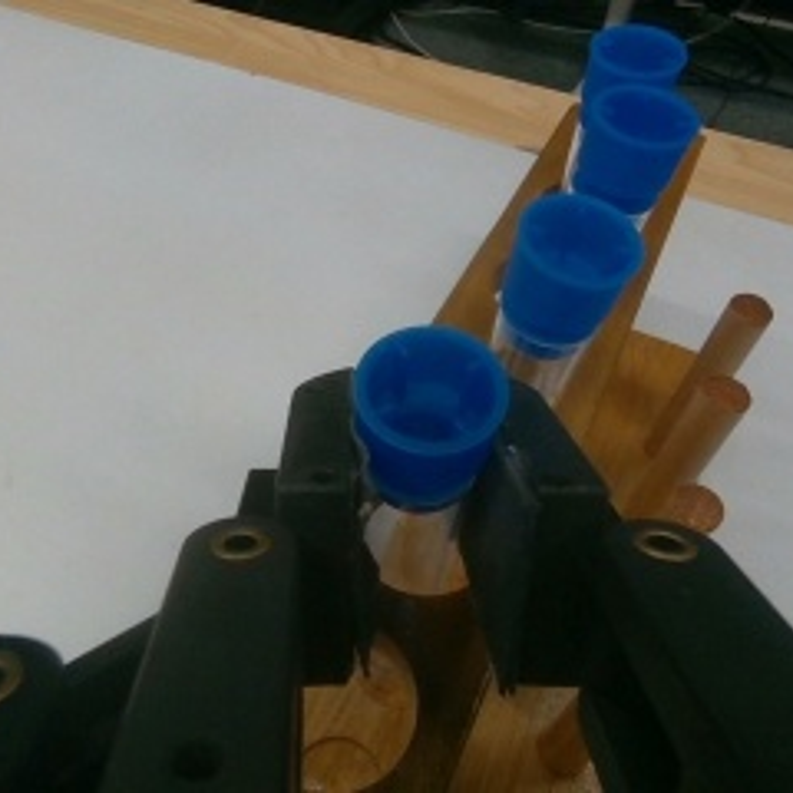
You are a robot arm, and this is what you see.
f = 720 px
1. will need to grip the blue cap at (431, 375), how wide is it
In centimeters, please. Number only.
1.7
